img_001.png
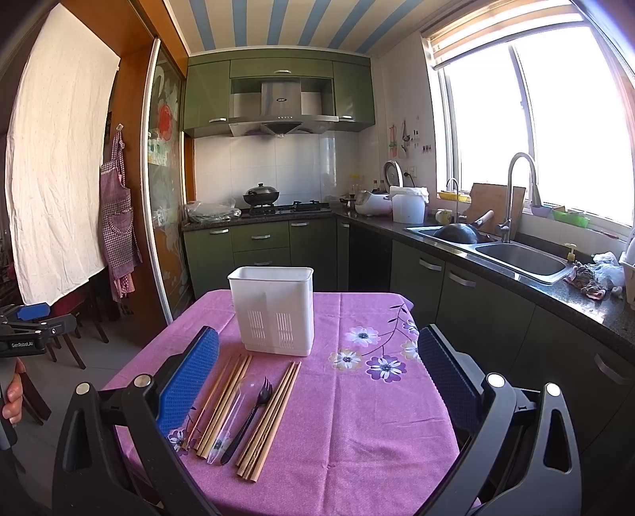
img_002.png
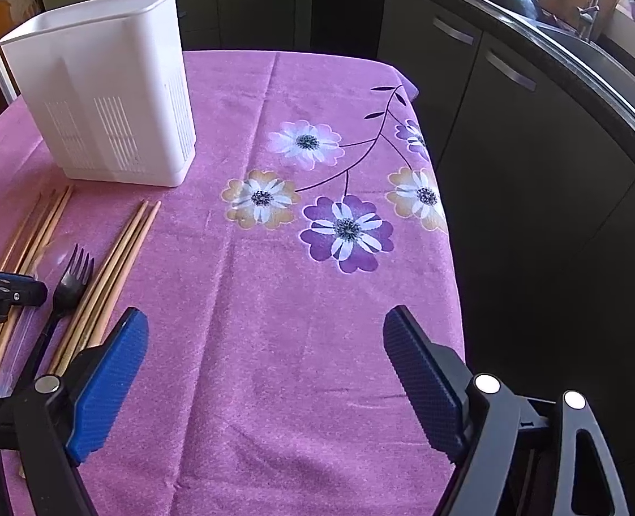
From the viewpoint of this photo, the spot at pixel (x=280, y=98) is 1.2 feet away.
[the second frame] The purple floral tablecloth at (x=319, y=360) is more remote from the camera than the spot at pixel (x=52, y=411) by 0.5 feet.
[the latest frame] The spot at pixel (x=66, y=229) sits 0.8 feet from the camera.
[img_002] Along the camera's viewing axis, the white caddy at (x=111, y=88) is 0.6 feet out.
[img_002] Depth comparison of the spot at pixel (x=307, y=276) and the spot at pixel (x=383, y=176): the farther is the spot at pixel (x=383, y=176).
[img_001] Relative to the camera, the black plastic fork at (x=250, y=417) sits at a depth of 1.0 feet.
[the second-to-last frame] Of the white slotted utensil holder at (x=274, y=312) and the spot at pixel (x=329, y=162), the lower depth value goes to the white slotted utensil holder at (x=274, y=312).
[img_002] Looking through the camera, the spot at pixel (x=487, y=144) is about 2.1 feet away.
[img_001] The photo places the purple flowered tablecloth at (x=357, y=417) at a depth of 1.0 feet.
